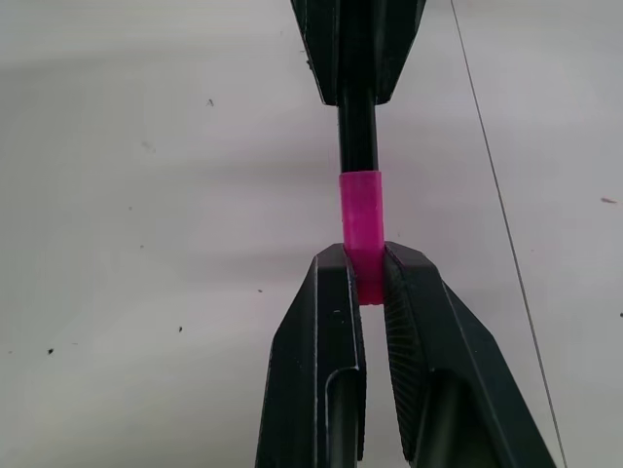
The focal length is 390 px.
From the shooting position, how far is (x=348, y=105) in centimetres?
9.4

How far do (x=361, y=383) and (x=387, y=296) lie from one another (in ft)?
0.091

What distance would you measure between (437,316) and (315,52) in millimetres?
63

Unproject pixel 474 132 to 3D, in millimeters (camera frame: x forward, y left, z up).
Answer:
(254, -112, 68)

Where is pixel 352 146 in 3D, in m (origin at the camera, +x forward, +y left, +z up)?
(0.096, -0.012, 0.022)

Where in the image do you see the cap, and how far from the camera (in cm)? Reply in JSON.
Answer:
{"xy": [361, 234], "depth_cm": 9.3}

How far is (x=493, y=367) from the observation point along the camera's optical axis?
2.38 inches

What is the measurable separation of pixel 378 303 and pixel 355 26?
0.064 m

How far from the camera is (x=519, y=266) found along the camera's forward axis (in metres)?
0.224

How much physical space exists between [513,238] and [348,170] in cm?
17.8

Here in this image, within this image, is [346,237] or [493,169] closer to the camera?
[346,237]

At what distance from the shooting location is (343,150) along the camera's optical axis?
0.317ft

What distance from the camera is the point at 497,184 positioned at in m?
0.242

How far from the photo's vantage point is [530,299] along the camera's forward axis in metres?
0.218

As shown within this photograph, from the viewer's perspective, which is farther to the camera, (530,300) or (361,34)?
(530,300)

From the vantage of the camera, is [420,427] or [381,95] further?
[381,95]

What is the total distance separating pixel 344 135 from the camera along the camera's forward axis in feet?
0.315

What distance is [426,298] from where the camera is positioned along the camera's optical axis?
69mm
